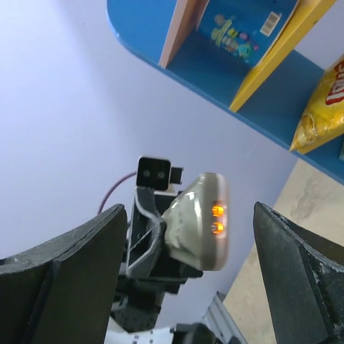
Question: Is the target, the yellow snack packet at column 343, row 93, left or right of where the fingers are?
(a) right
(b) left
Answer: a

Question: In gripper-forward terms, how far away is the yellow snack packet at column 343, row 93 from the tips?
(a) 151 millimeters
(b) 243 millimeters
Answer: b

